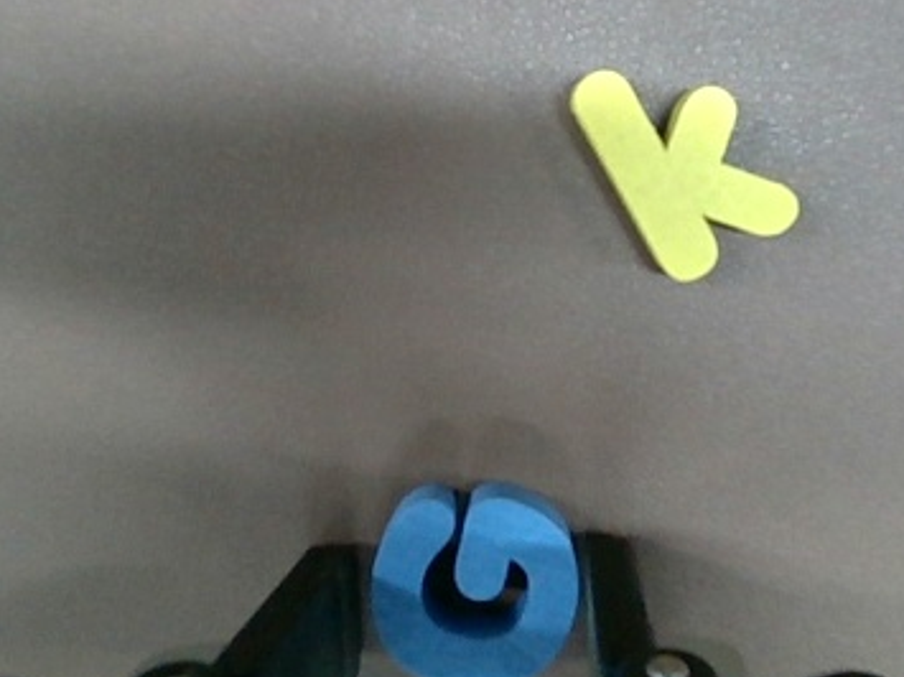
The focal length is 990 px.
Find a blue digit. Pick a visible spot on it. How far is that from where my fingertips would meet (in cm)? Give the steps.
Where the fingertips would meet: pixel (465, 586), depth ≈ 16.4 cm
Blue digit: pixel (482, 619), depth ≈ 15.1 cm
Forward = object depth - fingertip depth = 15.1 - 16.4 = -1.3 cm
Right of the fingertips ≈ 0.4 cm
Down from the fingertips ≈ 0.0 cm
Total distance = sqrt(forward^2 + right^2 + down^2) = sqrt((-1.3)^2 + 0.4^2 + 0.0^2) = 1.4 cm
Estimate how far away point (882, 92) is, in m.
0.148
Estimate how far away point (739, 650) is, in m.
0.155
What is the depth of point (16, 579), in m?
0.149
